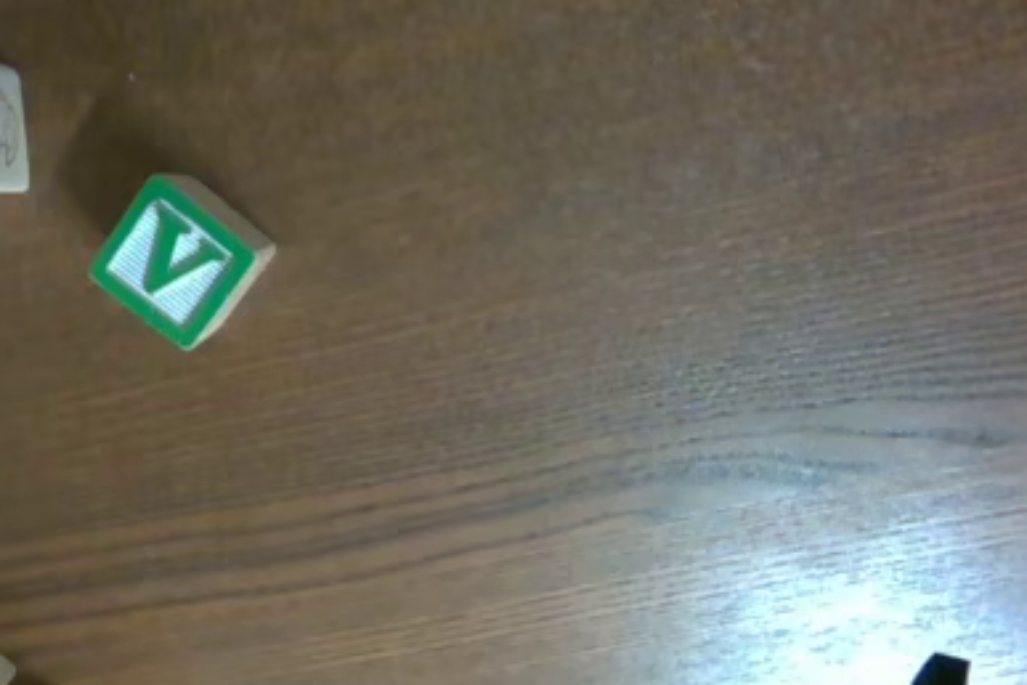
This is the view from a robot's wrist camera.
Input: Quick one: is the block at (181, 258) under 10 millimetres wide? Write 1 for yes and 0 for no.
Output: 0
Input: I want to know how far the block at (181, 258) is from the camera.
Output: About 202 millimetres.
